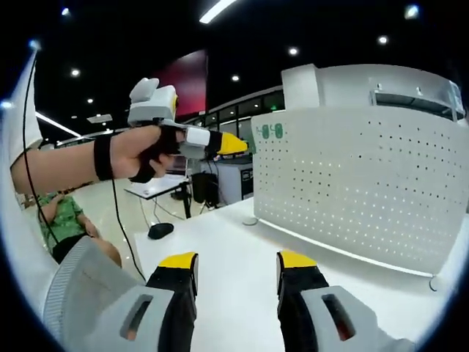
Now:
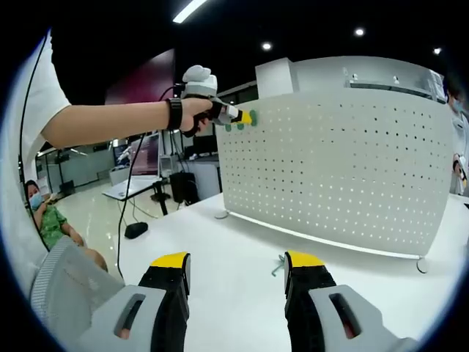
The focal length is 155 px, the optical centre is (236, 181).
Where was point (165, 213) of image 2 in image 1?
[188, 214]
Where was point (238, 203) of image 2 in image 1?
[267, 211]
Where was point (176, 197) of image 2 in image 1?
[196, 197]
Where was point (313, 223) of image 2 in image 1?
[334, 234]
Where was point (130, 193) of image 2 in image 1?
[155, 191]
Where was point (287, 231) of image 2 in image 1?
[311, 241]
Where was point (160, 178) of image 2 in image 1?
[186, 179]
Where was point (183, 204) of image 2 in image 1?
[204, 204]
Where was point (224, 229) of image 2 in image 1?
[251, 235]
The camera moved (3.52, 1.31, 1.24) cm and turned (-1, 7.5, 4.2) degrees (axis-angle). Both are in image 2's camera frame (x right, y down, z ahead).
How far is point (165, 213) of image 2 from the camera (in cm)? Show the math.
In image 1: (188, 214)
Lens distortion: too large to triangulate
Depth ≈ 91.1 cm
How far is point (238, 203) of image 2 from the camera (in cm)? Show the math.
In image 1: (267, 211)
Lens distortion: small
Without the rotation = (267, 211) rotated by (1, -7.5, -4.2) degrees = (248, 206)
Disparity in x = 248 − 238 = 10 px
Pixels from centre = 248 − 236 = 12 px
Depth = (focal length × move right − pixels from centre × move ahead) / disparity = (155 × 3.52 − 12 × 1.24) / 10 = (545.6 − 14.88) / 10 = 530.72 / 10 = 53.1 cm
